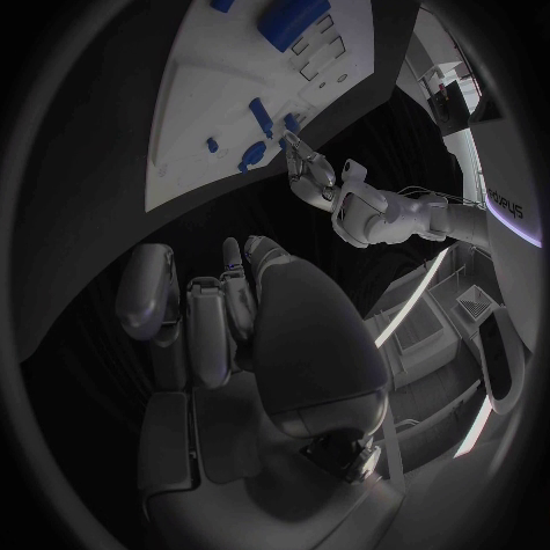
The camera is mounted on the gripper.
Which one is closer to the lens, the spot at pixel (184, 125) or the spot at pixel (380, 177), in this image?
Answer: spot at pixel (184, 125)
the depth at the spot at pixel (199, 162) (cm)?
Answer: 21.4
How far is the spot at pixel (308, 112) from me, looking through this camera (cm)?
Answer: 27.0
I'd like the distance from the camera to the spot at pixel (395, 324). (Unit: cm)
Answer: 138.2
Estimate the distance between the camera and the spot at pixel (169, 127). (Unit: cm)
Answer: 10.6
depth of the spot at pixel (185, 126)
(Unit: cm)
Answer: 12.1
What's the 3D distance the spot at pixel (199, 162) to the spot at pixel (308, 112) (cm)?
Answer: 24.8
